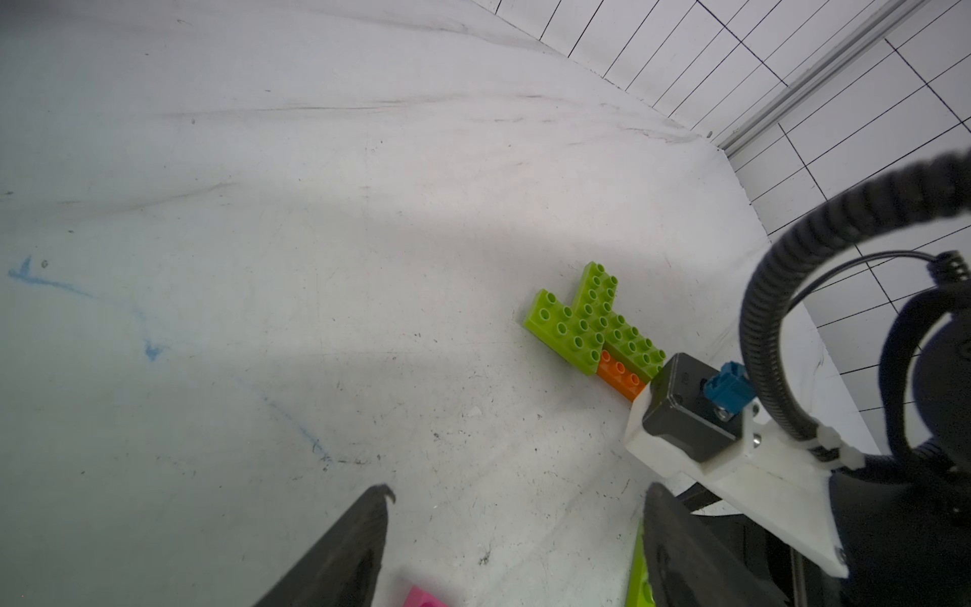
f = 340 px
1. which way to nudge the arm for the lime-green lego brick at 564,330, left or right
right
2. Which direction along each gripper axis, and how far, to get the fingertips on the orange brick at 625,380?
right: 10.2 centimeters, down: 8.6 centimeters, forward: 15.5 centimeters
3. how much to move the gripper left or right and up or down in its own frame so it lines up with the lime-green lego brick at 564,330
right: 4.8 centimeters, down: 3.7 centimeters
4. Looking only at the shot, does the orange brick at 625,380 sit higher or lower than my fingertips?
higher
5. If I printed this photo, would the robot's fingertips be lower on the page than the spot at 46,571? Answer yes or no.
no
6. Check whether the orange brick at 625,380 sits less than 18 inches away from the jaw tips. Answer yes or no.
yes
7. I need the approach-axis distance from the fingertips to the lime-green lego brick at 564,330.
14.6 centimeters
